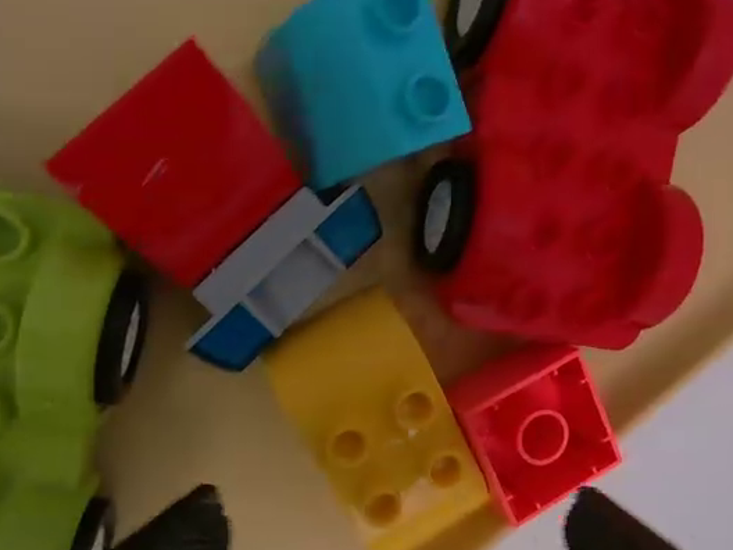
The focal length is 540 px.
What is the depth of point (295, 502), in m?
0.14
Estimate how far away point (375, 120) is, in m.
0.10
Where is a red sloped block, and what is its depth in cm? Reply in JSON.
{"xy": [529, 413], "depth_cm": 12.5}
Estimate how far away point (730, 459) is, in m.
0.17
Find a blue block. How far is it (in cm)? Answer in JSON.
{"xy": [354, 72], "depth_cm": 9.9}
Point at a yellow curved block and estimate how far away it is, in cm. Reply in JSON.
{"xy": [354, 381], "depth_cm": 11.7}
